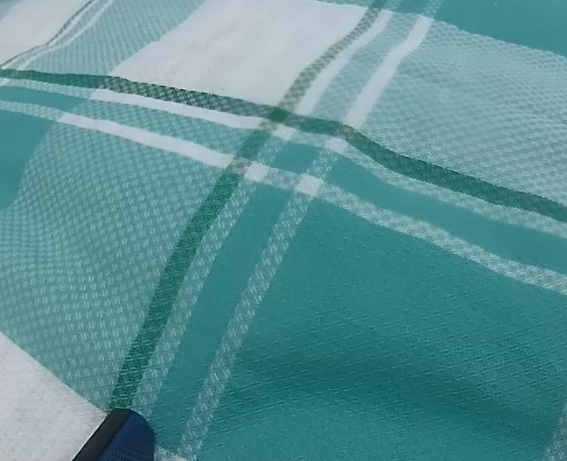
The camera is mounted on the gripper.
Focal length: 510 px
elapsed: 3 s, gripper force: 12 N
[request] depth of the point @ 372,120
Use mm. Digits only.
[reply] 136
[request] Figure out whether pixel 129,43 or pixel 401,396 is nearer the camera.
[reply] pixel 401,396
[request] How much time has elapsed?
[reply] 3 s
[request] How far is pixel 29,418 from where the picture was taken (mm)? Digits only.
[reply] 94
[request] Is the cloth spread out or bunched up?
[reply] It's spread out, with only gentle waves.
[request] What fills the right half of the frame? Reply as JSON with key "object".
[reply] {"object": "plaid fabric"}
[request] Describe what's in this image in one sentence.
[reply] A close-up of teal and white plaid fabric with dark green stripes, with a dark blue and black object poking in at the bottom left.
